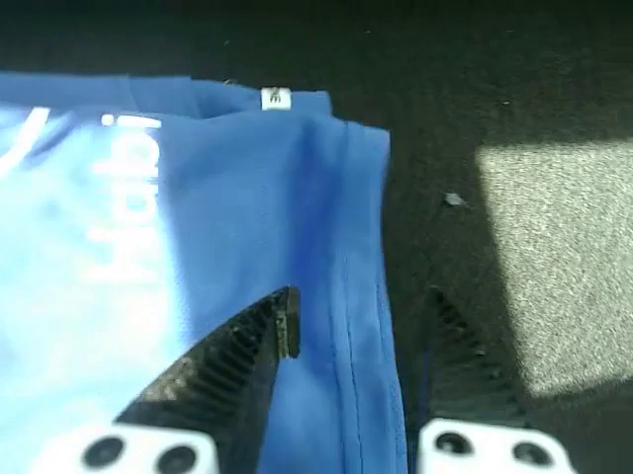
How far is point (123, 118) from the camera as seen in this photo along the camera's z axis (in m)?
0.14

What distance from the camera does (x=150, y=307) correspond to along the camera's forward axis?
0.14 meters

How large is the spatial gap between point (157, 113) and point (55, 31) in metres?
0.06

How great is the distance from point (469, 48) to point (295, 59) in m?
0.09

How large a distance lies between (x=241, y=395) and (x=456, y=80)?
0.612 ft

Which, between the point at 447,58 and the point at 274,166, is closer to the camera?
the point at 274,166

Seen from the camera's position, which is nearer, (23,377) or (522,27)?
(23,377)

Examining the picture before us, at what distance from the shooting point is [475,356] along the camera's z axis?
10.3 centimetres

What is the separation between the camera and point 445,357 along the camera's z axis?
0.335 ft

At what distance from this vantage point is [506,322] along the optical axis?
20.8cm

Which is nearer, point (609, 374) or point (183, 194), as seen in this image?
point (183, 194)

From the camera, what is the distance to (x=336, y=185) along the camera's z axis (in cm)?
16.0

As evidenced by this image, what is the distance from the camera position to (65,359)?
0.446ft

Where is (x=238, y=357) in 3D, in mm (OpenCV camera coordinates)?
(-16, 29, 102)

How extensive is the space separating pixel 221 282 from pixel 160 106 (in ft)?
0.21

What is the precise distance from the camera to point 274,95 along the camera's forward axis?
0.17 metres

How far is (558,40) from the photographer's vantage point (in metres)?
0.24

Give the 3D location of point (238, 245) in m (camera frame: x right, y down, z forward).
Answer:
(-0.025, 0.005, 0.153)

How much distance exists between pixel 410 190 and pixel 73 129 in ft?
0.45

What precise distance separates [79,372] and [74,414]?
1.2cm

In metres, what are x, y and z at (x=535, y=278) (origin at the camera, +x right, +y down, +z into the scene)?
(0.107, 0.023, 0.215)

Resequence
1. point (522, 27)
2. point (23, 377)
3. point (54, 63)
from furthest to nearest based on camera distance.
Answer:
point (522, 27) → point (54, 63) → point (23, 377)

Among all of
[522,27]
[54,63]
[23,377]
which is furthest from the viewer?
[522,27]
